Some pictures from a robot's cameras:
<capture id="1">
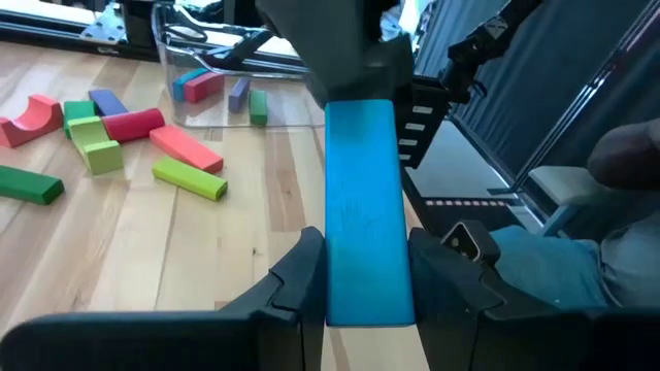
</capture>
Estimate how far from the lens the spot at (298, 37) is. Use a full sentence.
The spot at (298, 37) is at a depth of 10.6 cm.

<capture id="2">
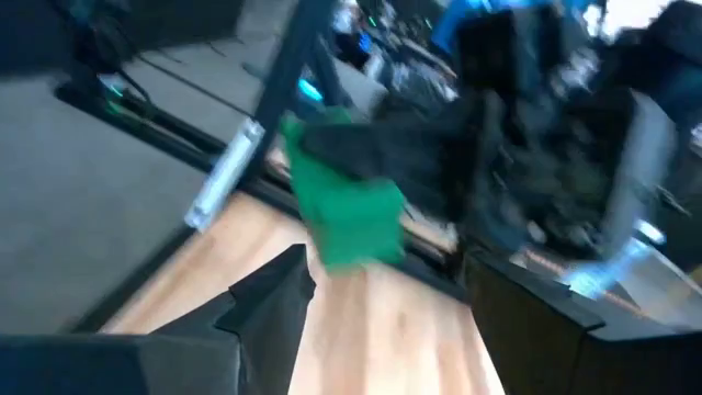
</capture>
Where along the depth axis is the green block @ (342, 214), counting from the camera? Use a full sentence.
The depth of the green block @ (342, 214) is 13.5 cm.

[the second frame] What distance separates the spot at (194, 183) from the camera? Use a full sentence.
The z-distance from the camera to the spot at (194, 183) is 172.4 cm.

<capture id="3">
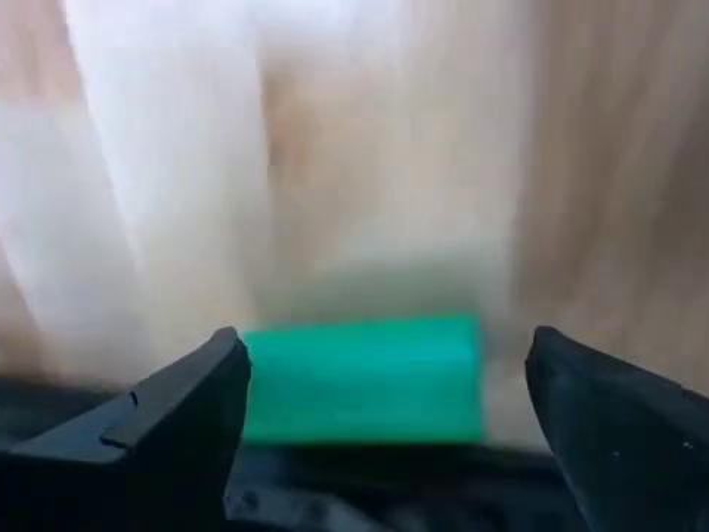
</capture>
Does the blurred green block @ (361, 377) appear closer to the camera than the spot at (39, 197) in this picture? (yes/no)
yes

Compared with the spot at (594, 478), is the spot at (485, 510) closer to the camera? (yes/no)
no

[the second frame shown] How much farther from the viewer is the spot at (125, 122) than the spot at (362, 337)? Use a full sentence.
With the spot at (362, 337) set to zero depth, the spot at (125, 122) sits at 8.5 cm.

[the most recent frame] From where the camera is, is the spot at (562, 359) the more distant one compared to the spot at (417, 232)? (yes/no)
no

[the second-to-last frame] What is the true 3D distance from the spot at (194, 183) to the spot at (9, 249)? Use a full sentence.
Going straight from the spot at (194, 183) to the spot at (9, 249) covers 75.0 cm.

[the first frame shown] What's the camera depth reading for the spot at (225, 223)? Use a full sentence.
In camera coordinates, the spot at (225, 223) has a depth of 33.1 cm.

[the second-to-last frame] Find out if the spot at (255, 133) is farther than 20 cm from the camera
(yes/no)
yes

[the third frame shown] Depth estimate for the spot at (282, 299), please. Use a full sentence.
The camera depth at the spot at (282, 299) is 13.2 cm.

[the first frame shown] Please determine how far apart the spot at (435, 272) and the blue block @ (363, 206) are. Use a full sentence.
The straight-line distance between the spot at (435, 272) and the blue block @ (363, 206) is 3.3 cm.

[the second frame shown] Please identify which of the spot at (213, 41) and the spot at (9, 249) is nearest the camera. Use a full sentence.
Of the spot at (213, 41) and the spot at (9, 249), the one in front from the camera's view is the spot at (9, 249).

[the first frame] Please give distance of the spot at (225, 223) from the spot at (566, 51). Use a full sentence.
The estimated distance from the spot at (566, 51) to the spot at (225, 223) is 218.0 cm.

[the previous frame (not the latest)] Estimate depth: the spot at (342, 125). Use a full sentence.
The spot at (342, 125) sits 14.4 cm from the camera.

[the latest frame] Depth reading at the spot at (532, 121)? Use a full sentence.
The camera depth at the spot at (532, 121) is 9.6 cm.

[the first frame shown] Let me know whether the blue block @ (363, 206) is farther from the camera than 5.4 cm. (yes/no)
yes

